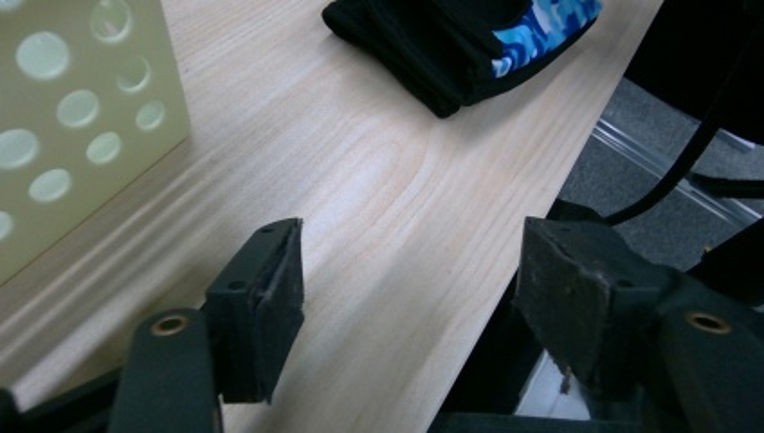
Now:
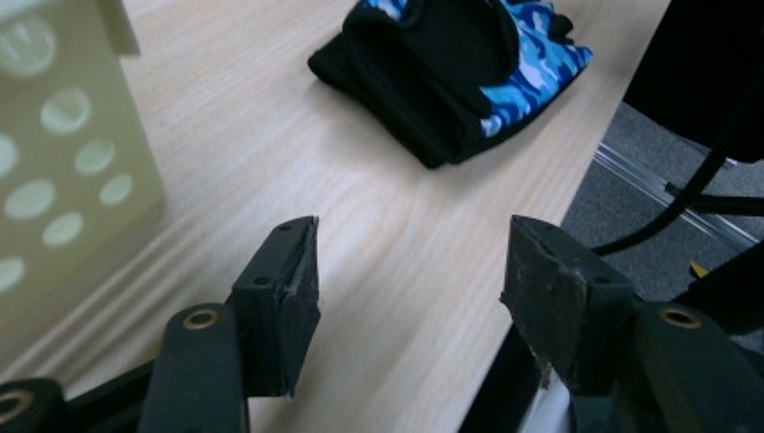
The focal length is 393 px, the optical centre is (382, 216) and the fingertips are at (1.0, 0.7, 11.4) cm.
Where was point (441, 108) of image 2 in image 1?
[452, 54]
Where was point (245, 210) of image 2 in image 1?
[267, 148]
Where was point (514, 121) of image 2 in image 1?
[523, 63]
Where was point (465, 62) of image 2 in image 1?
[476, 4]
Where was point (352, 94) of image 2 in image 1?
[365, 47]
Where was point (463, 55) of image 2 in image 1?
[473, 4]
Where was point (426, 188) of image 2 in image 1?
[439, 132]
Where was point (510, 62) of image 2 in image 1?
[524, 2]
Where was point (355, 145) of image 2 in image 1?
[369, 93]
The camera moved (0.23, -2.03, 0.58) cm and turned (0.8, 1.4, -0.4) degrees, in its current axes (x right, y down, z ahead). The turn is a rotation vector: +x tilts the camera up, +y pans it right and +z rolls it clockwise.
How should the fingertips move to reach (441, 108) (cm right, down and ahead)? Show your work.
Match in image 1: (452, 54)
Lens distortion: small
Corrected for the turn = (452, 54) rotated by (-0.8, -1.4, 0.4) degrees = (443, 61)
Parallax in y = 61 - 108 = -47 px
Pixels from centre = 61 - 216 = -155 px
Depth = (focal length · move down - pixels from centre · move ahead) / parallax = (393 · (-2.03) - (-155) · 0.58) / (-47) = (-797.79 - (-89.9)) / (-47) = -707.89 / (-47) = 15.1 cm
Right of the camera = (x - centre x) · depth / focal length = (441 - 382) · 15.1 / 393 = 2.3 cm
Down from the camera = (y - centre y) · depth / focal length = (108 - 216) · 15.1 / 393 = -4.1 cm
Offset = (right, down, depth) - fingertips = (2.3, -4.1, 15.1) - (1.0, 0.7, 11.4) = (1.3, -4.8, 3.7) cm
Is that point where the fingertips would close? no
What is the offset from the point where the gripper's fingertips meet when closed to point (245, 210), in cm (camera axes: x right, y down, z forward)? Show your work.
Match in image 1: (267, 148)
Lens distortion: small
Corrected for the turn = (267, 148) rotated by (-0.8, -1.4, 0.4) degrees = (257, 152)
Parallax in y = 152 - 210 = -58 px
Pixels from centre = 152 - 216 = -64 px
Depth = (focal length · move down - pixels from centre · move ahead) / parallax = (393 · (-2.03) - (-64) · 0.58) / (-58) = (-797.79 - (-37.12)) / (-58) = -760.67 / (-58) = 13.1 cm
Right of the camera = (x - centre x) · depth / focal length = (245 - 382) · 13.1 / 393 = -4.6 cm
Down from the camera = (y - centre y) · depth / focal length = (210 - 216) · 13.1 / 393 = -0.2 cm
Offset = (right, down, depth) - fingertips = (-4.6, -0.2, 13.1) - (1.0, 0.7, 11.4) = (-5.6, -0.9, 1.7) cm
Is that point where the fingertips would close? no
